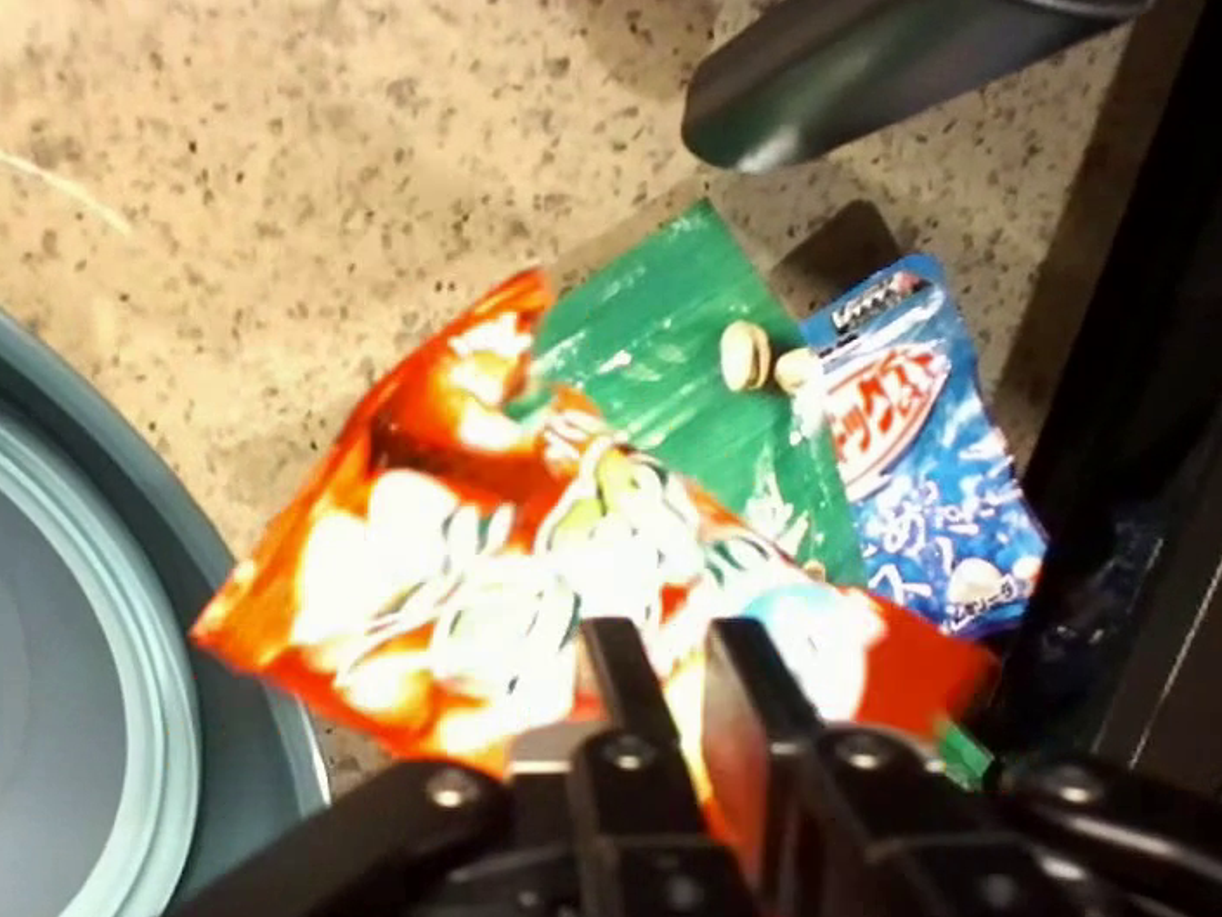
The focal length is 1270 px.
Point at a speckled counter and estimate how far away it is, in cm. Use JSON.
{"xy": [222, 167], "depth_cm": 32.5}
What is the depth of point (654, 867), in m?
0.10
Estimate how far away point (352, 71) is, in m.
0.32
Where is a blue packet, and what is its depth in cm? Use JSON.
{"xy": [929, 453], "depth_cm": 35.2}
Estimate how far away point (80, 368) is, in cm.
33.8
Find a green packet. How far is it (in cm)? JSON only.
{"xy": [664, 366], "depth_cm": 33.1}
